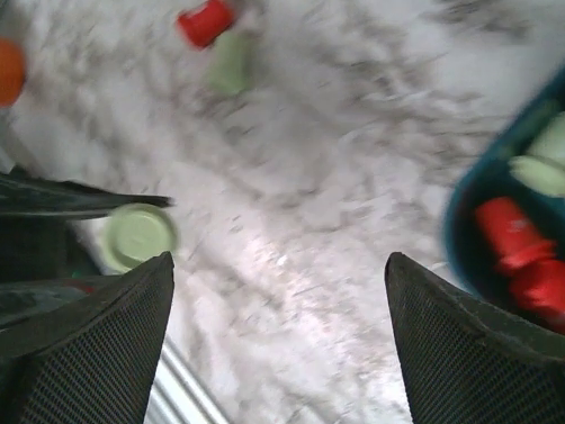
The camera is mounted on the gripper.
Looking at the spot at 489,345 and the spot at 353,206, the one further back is the spot at 353,206.
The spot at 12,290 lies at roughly 19.5 cm from the camera.
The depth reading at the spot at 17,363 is 6.4 cm.
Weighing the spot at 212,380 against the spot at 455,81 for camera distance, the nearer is the spot at 455,81.
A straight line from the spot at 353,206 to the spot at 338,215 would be 1.5 cm long.
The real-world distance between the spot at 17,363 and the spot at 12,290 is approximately 15.4 cm.
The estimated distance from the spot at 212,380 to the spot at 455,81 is 32.6 cm.
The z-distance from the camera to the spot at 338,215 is 34.5 cm.
